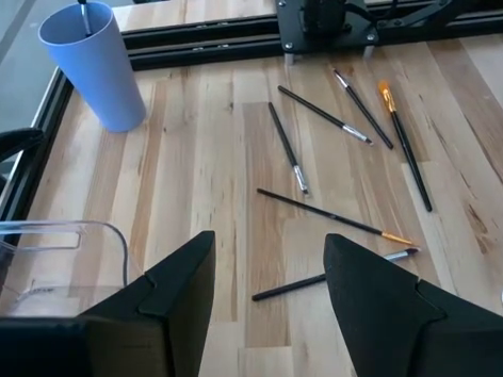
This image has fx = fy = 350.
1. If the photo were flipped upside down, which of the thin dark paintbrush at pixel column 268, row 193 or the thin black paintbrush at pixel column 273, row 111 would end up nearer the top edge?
The thin dark paintbrush
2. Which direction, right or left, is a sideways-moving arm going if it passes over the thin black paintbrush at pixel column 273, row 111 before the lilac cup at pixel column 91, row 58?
Left
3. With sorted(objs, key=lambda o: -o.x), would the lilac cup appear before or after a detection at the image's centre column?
After
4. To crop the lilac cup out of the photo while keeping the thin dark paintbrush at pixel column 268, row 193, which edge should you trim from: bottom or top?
Top
